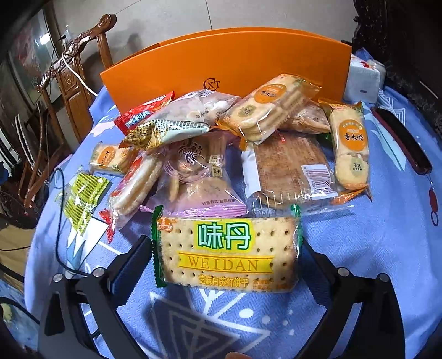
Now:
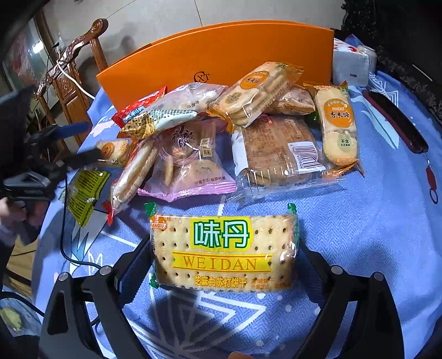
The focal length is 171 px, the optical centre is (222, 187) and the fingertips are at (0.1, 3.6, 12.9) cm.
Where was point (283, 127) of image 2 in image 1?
[297, 147]
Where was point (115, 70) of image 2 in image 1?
[120, 69]
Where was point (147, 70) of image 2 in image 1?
[154, 71]
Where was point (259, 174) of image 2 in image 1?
[272, 198]
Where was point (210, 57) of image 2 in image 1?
[222, 63]
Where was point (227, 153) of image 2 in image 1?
[235, 168]
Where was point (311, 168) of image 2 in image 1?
[324, 195]
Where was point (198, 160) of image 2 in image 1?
[207, 178]
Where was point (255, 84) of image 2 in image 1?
[271, 99]
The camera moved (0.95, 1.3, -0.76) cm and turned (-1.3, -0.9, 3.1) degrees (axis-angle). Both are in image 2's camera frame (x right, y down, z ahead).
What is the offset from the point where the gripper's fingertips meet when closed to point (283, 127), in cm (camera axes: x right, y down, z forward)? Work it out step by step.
Match in image 1: (297, 147)
Lens distortion: small
With the camera's turn undone = (297, 147) rotated by (1.3, 0.9, -3.1) degrees = (298, 138)
Shift in x = 298 − 283 = 15 px
Pixels from centre = 298 − 222 = 76 px
Depth = (focal length × move right − pixels from centre × move ahead) / shift = (171 × 0.95 − 76 × (-0.76)) / 15 = (162.45 − (-57.76)) / 15 = 220.21 / 15 = 14.7 cm
Right of the camera ≈ 5.8 cm
Down from the camera ≈ -5.7 cm
From the fingertips = (right, down, depth) − fingertips = (5.8, -5.7, 14.7) − (0.1, 3.6, 12.9) = (5.7, -9.3, 1.8) cm
Between the fingers? no
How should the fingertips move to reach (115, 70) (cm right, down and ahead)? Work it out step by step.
Match in image 1: (120, 69)
Lens distortion: too large to triangulate
Estimated depth ≈ 16.2 cm
Right of the camera ≈ -15.1 cm
Down from the camera ≈ -16.6 cm
From the fingertips = (right, down, depth) − fingertips = (-15.1, -16.6, 16.2) − (0.1, 3.6, 12.9) = (-15.2, -20.2, 3.3) cm
Between the fingers? no
